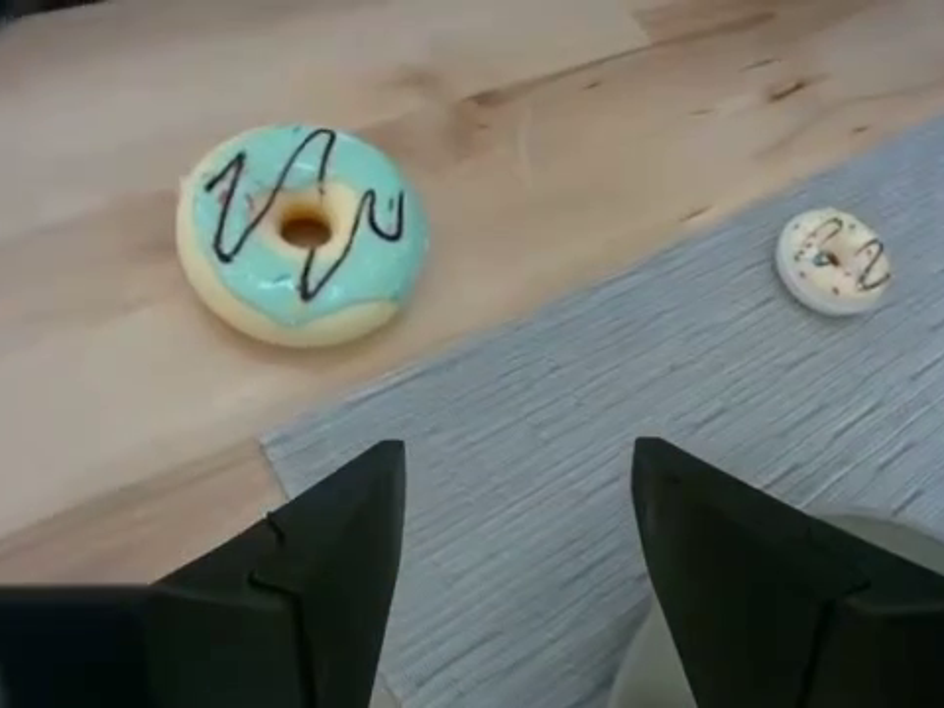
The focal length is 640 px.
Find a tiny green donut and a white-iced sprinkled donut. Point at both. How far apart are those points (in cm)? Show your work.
Tiny green donut: at (307, 286), depth ≈ 20.0 cm
White-iced sprinkled donut: at (830, 252), depth ≈ 27.1 cm
Offset across the image ≈ 20.7 cm
Depth offset = 27.1 - 20.0 = 7.1 cm
Distance = sqrt(offset across the image^2 + depth offset^2) = sqrt(20.7^2 + 7.1^2) = 21.9 cm
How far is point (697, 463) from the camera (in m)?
0.095
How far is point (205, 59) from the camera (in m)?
0.259
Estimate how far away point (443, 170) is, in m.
0.264
